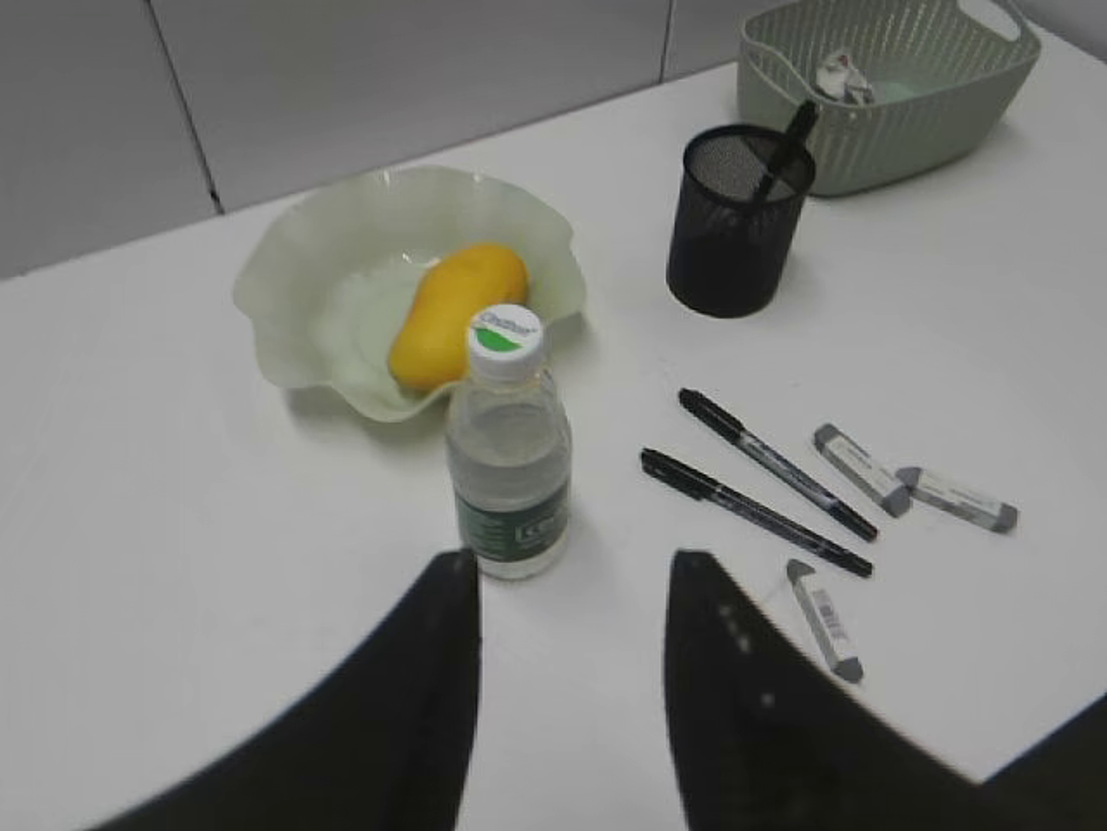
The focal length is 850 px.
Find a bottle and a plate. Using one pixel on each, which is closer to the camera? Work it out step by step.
Bottle: pixel (509, 442), depth ≈ 36.2 cm
Plate: pixel (324, 289), depth ≈ 56.7 cm
Comparison: 36.2 < 56.7
Closer: bottle
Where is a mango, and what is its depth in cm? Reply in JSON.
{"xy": [481, 276], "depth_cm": 52.0}
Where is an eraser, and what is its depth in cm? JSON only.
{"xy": [836, 445], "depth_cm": 49.7}
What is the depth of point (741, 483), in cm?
49.1
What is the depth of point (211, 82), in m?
0.568
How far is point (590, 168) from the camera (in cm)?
68.2
